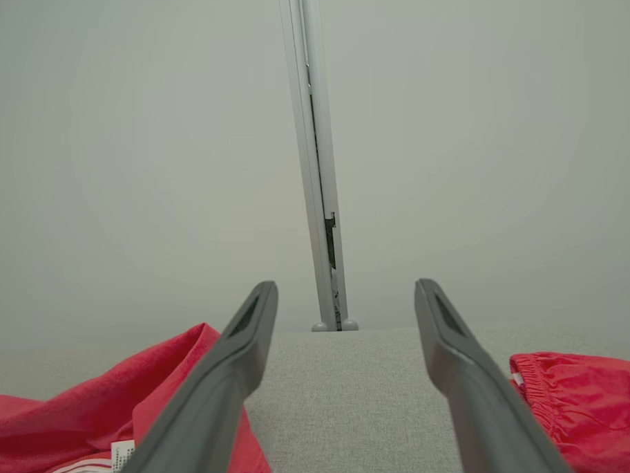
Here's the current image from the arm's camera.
The depth at the surface at (492, 69) is six hundred twenty-six millimetres.
The depth at the surface at (574, 397) is two hundred fifty-two millimetres.
The depth at the surface at (60, 206) is eight hundred two millimetres.
The depth at the surface at (597, 108) is six hundred eleven millimetres.
The depth at the surface at (261, 303) is one hundred one millimetres.
The depth at the surface at (112, 373) is two hundred seventy-two millimetres.
The surface at (69, 305) is at a depth of eight hundred sixty-nine millimetres.
Taking depth into account, the surface at (597, 108) and the surface at (60, 206) are one thousand one hundred fifty-four millimetres apart.
